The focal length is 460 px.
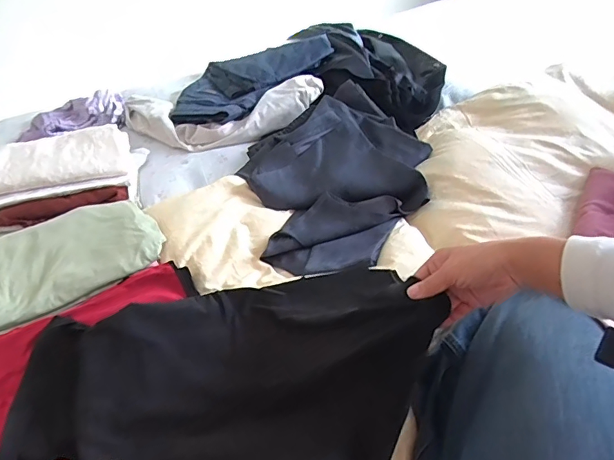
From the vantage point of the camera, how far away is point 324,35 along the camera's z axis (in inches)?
48.90

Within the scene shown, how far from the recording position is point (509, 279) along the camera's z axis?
44.3 centimetres

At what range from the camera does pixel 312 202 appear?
0.86 metres

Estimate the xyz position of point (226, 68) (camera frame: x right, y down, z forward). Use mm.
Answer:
(-212, -428, 1223)

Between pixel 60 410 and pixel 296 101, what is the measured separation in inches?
30.40

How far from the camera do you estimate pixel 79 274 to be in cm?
73.1

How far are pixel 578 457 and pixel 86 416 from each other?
0.52 metres

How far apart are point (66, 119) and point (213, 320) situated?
2.471 feet

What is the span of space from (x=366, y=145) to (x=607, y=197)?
0.43 metres

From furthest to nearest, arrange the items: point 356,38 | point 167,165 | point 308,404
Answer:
point 356,38 → point 167,165 → point 308,404

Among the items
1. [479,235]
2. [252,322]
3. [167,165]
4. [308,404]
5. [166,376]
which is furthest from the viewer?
[167,165]

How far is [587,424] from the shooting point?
45.1 cm

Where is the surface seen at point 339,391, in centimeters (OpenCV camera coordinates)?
(3.7, 18.6, 53.1)

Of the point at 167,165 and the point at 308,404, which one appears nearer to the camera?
the point at 308,404

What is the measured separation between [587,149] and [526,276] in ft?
1.89

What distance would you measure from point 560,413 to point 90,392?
1.703 ft

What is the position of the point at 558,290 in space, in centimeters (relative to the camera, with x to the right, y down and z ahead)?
(23.1, 5.5, 41.8)

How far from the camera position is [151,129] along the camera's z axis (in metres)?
1.08

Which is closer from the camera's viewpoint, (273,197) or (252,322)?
(252,322)

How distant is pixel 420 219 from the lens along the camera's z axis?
820mm

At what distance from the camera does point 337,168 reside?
90.1 cm

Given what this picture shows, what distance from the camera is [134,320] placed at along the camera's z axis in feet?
2.06
